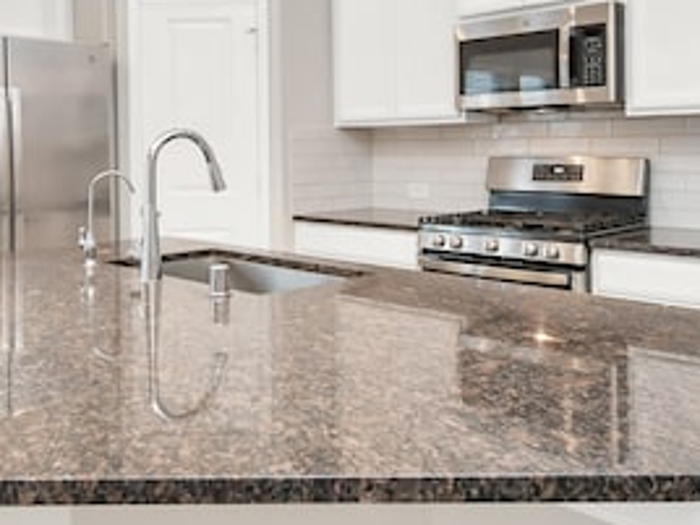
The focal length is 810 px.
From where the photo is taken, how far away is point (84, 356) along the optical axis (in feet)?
4.17

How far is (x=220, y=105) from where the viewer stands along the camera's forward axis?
12.9 ft

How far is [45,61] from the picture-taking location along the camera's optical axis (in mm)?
3625

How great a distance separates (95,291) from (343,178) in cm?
257

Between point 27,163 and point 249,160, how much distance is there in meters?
1.04

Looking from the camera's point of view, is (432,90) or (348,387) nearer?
(348,387)

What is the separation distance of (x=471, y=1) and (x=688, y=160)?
109 cm

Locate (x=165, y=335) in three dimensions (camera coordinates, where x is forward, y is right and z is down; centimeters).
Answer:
(140, -32, 12)

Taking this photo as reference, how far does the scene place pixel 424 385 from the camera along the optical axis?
3.68 ft

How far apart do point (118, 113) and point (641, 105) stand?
243 centimetres

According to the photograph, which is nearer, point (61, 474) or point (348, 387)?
point (61, 474)

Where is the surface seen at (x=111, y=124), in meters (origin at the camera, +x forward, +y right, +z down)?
(3.90, -1.18, -0.69)

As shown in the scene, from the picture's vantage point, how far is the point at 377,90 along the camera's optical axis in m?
3.95

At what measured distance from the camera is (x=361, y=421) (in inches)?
38.5

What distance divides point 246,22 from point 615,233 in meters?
2.01

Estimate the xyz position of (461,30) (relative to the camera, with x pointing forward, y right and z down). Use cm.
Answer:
(347, 48, -102)

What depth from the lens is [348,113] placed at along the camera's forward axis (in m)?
4.08

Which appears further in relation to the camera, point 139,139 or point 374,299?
point 139,139

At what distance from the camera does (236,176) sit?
398 centimetres

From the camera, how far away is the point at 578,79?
10.1ft

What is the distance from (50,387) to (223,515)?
11.7 inches

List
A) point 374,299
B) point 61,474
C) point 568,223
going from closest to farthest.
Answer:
point 61,474 < point 374,299 < point 568,223

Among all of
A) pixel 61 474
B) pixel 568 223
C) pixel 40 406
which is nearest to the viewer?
pixel 61 474
